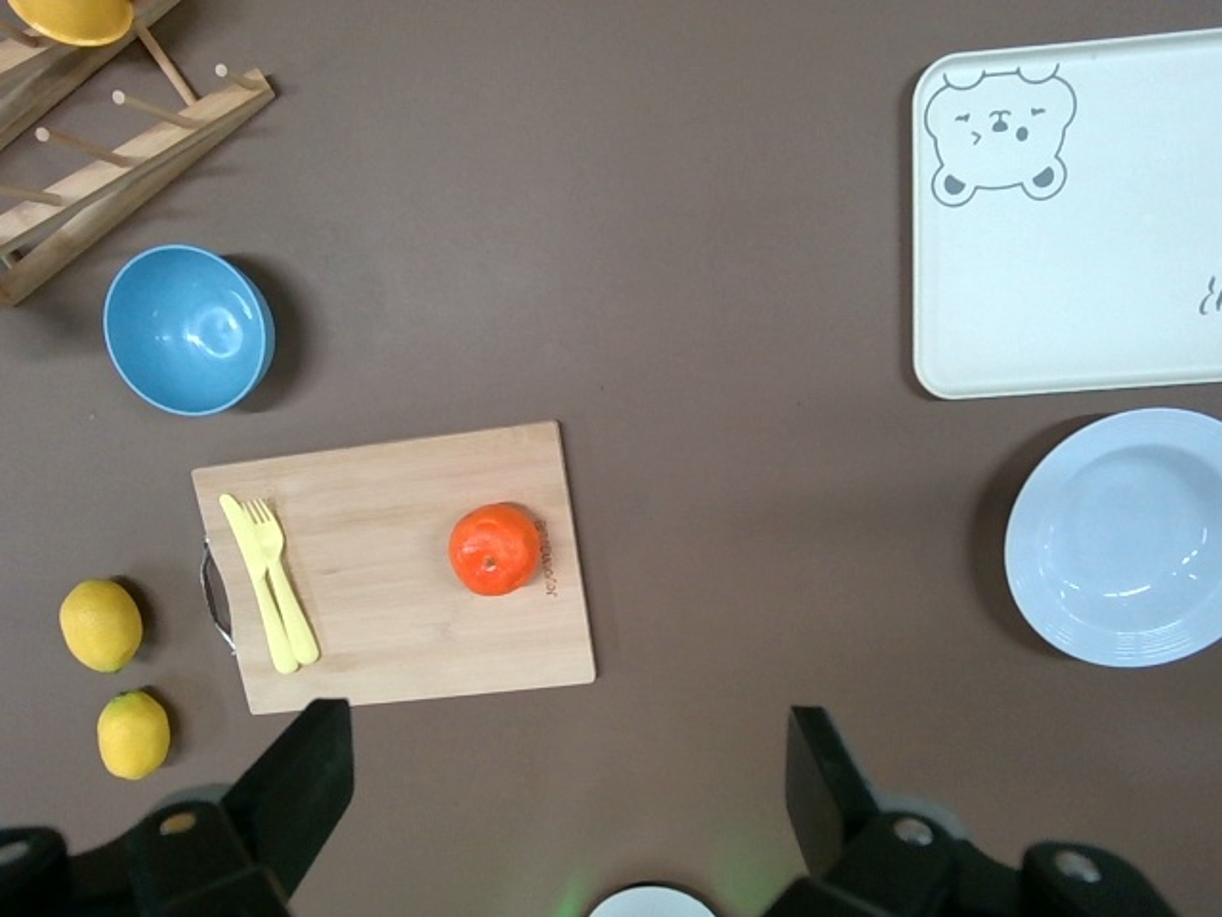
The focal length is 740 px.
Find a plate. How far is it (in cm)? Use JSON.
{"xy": [1114, 535], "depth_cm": 63.1}
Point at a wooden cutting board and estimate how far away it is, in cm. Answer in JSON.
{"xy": [367, 514], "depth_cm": 65.1}
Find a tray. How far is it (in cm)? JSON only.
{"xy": [1066, 163], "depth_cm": 58.2}
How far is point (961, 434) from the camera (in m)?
0.63
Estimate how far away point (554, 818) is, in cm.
71.2
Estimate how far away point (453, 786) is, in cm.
71.0
